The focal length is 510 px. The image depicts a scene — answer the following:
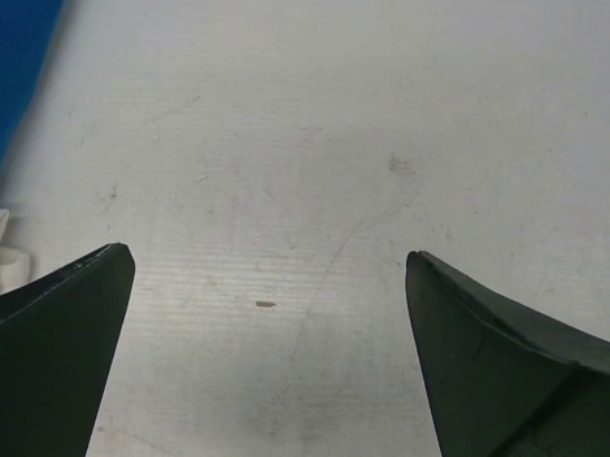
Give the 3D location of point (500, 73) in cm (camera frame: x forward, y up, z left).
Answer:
(36.7, 11.2, -14.1)

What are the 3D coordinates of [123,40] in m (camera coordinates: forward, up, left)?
(0.354, 0.135, 0.130)

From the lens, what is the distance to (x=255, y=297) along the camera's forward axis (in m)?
0.328

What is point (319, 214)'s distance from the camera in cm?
34.0

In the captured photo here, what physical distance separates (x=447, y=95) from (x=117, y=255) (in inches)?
11.37

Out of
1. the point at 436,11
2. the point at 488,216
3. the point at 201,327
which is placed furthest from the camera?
the point at 436,11

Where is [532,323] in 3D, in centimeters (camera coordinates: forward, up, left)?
(9.3, -1.7, -4.0)

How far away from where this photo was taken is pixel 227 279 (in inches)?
12.94

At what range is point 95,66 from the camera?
349 mm

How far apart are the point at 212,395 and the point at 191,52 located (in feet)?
0.763

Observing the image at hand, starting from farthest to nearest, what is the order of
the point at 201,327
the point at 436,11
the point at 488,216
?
the point at 436,11
the point at 488,216
the point at 201,327

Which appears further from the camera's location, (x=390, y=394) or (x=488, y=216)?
(x=488, y=216)

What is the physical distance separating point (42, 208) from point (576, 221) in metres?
0.358

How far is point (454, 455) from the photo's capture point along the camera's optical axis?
110mm

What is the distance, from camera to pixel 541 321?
0.313 feet

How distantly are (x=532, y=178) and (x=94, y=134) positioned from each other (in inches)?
11.90

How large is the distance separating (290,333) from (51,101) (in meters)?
0.227

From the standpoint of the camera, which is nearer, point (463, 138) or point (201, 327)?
point (201, 327)

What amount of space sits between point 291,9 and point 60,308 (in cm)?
32.0

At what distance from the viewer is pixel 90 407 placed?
12.1 centimetres

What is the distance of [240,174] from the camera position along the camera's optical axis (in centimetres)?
34.2

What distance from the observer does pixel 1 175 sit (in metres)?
0.331

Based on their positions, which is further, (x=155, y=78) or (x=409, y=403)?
(x=155, y=78)
